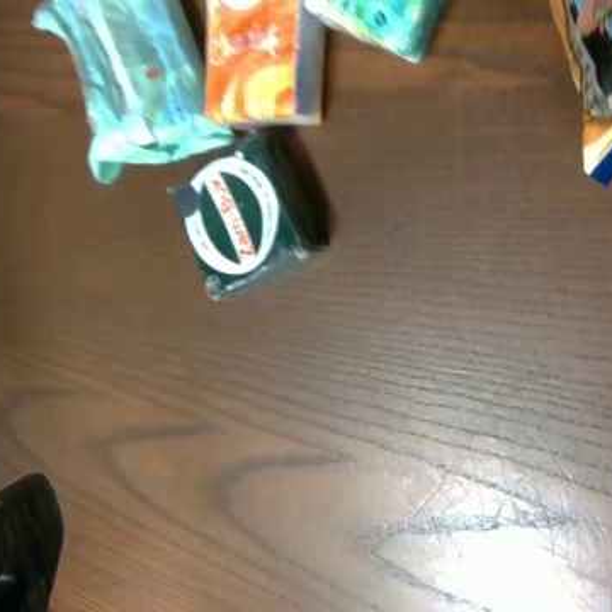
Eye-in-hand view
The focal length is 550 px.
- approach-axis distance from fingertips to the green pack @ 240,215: 187 millimeters
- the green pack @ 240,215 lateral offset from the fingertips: left: 42 millimeters
